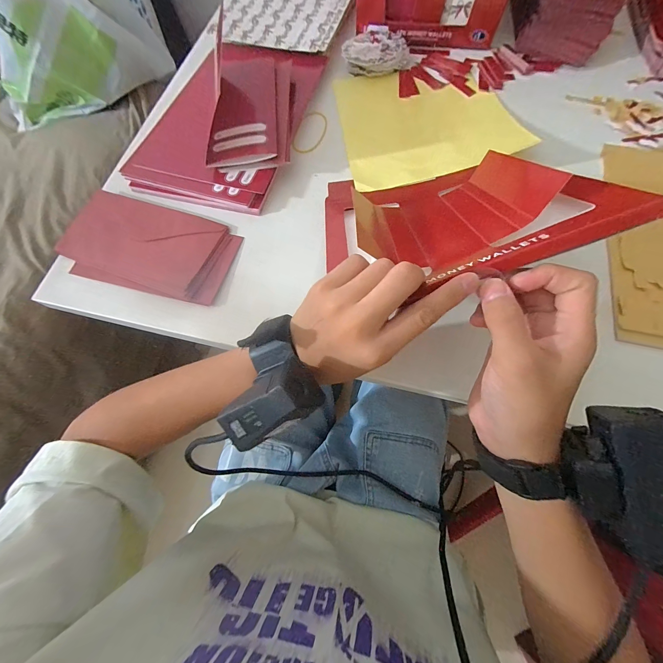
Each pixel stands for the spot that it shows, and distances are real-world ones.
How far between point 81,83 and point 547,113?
2.668 ft

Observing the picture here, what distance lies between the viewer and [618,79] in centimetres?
39.7

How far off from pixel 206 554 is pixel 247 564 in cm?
3.5

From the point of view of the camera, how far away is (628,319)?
10.90 inches

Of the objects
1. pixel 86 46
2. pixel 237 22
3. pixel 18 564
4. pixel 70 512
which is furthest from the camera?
pixel 86 46

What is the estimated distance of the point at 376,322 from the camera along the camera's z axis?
0.546 feet

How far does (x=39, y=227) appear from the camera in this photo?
0.502 m

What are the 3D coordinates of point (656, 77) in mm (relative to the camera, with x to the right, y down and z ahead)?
(440, -344, 394)

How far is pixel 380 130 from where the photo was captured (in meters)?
0.385

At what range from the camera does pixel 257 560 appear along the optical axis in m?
0.250

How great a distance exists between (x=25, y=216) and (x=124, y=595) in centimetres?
64.0

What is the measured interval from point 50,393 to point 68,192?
35.7cm

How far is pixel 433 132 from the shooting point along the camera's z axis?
1.233ft

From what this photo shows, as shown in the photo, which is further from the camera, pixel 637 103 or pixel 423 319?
pixel 637 103

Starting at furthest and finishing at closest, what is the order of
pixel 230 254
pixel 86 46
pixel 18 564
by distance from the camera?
pixel 86 46
pixel 230 254
pixel 18 564

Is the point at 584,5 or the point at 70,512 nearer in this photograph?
the point at 70,512

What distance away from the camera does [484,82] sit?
404mm

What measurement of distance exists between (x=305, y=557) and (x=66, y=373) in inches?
19.84

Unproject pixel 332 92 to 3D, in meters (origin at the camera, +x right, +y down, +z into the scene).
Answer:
(0.002, -0.334, 0.408)

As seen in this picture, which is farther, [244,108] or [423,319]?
[244,108]

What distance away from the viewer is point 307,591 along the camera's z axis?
22.3 centimetres

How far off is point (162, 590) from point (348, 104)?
548 millimetres

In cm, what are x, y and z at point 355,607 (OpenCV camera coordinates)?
(1.8, 20.6, 21.7)
